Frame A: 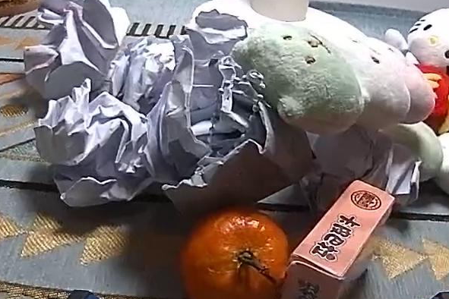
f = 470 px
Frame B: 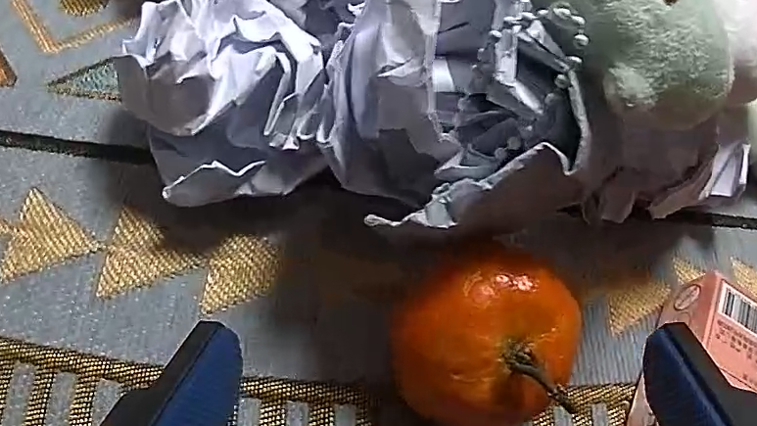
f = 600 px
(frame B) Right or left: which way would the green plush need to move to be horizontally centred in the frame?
Left.
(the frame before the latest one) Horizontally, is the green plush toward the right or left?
Right.
